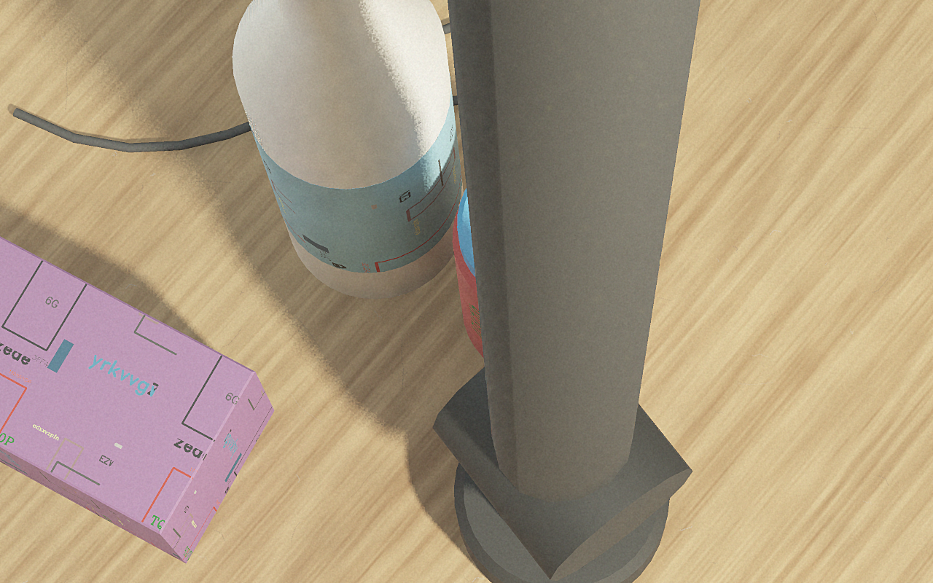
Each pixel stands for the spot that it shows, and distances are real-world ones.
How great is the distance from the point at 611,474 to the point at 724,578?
16.5 centimetres

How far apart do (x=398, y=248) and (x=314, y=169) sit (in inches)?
4.17

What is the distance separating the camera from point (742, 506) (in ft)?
3.315

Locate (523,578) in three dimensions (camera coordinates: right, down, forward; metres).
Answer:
(0.023, 0.113, 0.970)

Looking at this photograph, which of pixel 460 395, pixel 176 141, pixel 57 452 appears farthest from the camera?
pixel 176 141

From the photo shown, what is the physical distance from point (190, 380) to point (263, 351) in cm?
7.8

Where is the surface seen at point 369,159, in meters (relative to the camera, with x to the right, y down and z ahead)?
(-0.034, -0.047, 0.868)

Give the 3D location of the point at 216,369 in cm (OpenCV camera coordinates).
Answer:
(-9.7, 3.1, 96.2)

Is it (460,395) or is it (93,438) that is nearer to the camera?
(460,395)

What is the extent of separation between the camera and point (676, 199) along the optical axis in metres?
1.047

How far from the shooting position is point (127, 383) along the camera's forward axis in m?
0.961

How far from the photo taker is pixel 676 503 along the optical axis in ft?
3.319

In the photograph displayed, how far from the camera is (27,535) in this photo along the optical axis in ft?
3.339

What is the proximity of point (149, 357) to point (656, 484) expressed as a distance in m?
0.217

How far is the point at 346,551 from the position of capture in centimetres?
101.1

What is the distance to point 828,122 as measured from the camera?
105.4 cm

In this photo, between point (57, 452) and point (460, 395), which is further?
point (57, 452)

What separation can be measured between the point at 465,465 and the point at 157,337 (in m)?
0.145

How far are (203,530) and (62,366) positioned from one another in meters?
0.097

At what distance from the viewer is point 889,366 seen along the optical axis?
40.32 inches

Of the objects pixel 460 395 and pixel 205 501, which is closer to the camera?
pixel 460 395

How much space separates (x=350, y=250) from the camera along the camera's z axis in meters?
0.972

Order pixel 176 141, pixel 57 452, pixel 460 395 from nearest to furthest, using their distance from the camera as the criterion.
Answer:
pixel 460 395
pixel 57 452
pixel 176 141
